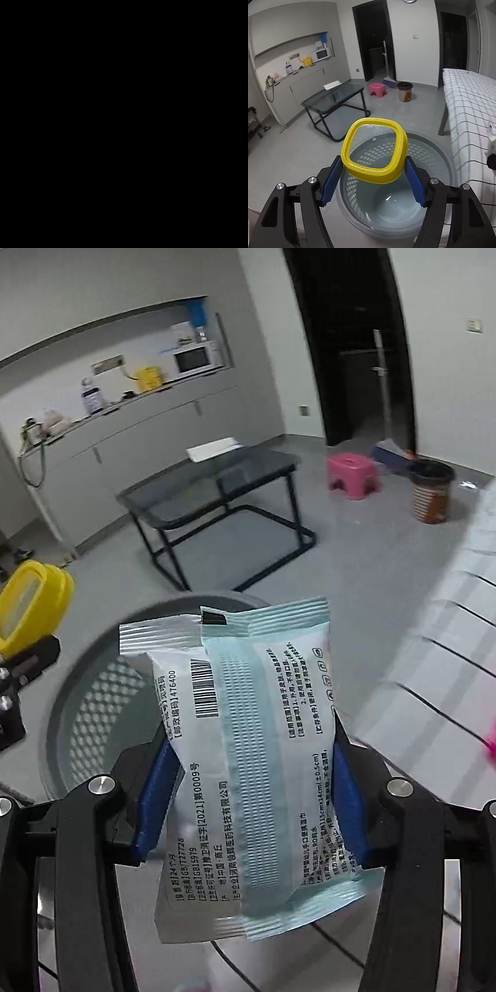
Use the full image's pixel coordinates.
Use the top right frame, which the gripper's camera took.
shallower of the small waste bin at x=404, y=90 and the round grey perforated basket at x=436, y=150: The round grey perforated basket
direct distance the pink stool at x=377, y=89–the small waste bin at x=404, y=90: 0.5 m
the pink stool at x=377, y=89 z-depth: 2.0 m
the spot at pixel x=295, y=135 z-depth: 1.6 m
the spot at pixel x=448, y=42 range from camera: 2.1 m
